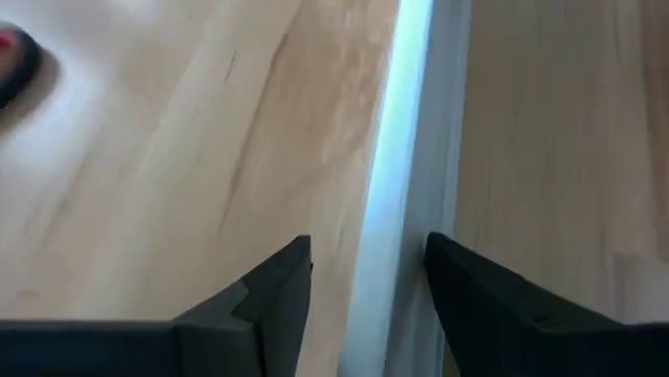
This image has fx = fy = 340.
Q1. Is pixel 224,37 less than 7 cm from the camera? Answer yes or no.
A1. no

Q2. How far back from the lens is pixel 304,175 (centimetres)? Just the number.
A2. 13.2

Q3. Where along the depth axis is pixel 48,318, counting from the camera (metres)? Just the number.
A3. 0.120

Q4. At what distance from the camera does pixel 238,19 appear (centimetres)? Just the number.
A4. 16.8

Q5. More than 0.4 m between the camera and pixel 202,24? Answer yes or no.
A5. no

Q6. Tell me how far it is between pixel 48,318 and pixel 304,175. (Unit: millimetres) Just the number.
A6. 105

